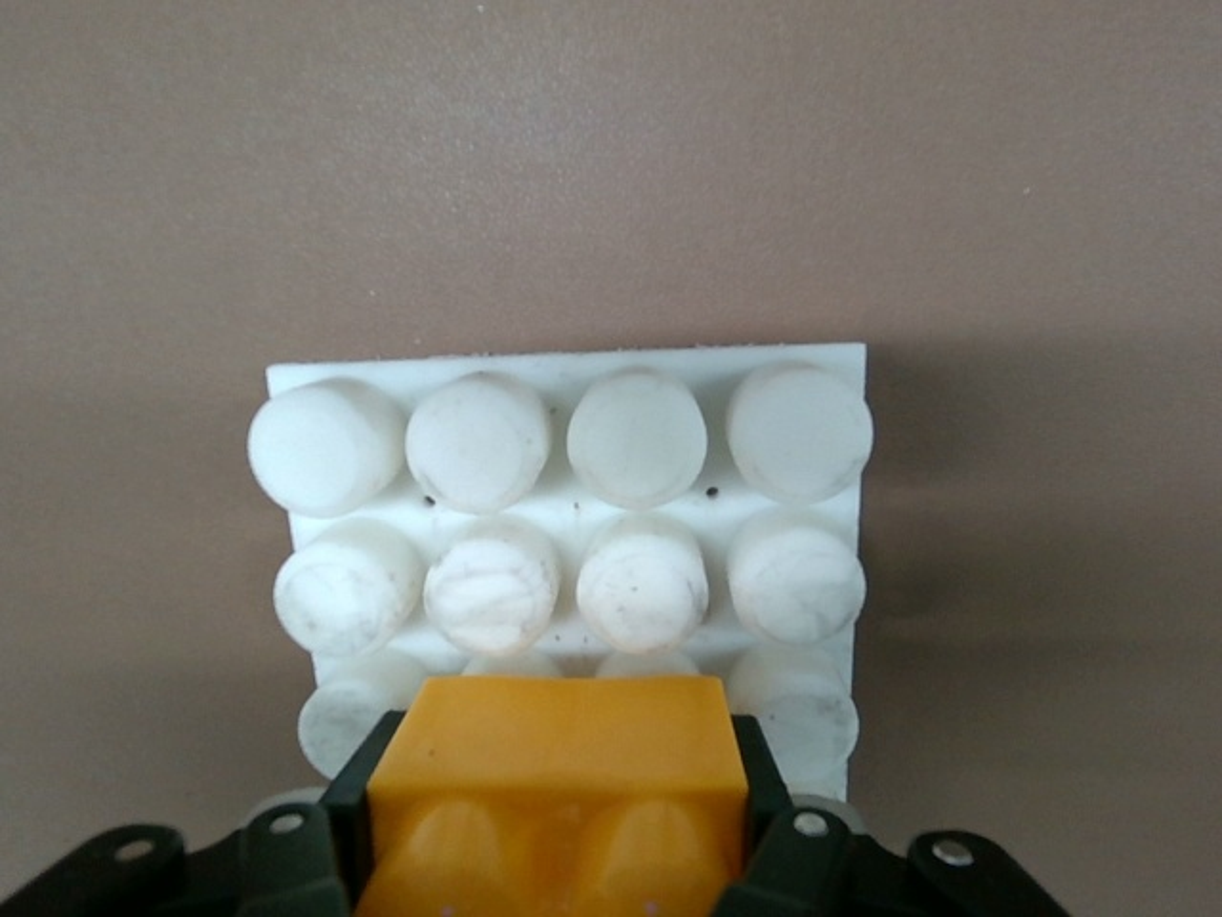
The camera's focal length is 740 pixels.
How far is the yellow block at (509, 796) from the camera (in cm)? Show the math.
Physical size ~ 6.1 cm
Edges: (369, 796), (745, 796)
Size in pixels = 745 - 369 = 376 px
Distance from the camera = focal length * physical size / size in pixels = 740 * 6.1 / 376 = 12.0 cm
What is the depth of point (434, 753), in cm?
12.7
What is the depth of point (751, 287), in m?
0.157
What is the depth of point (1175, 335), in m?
0.156
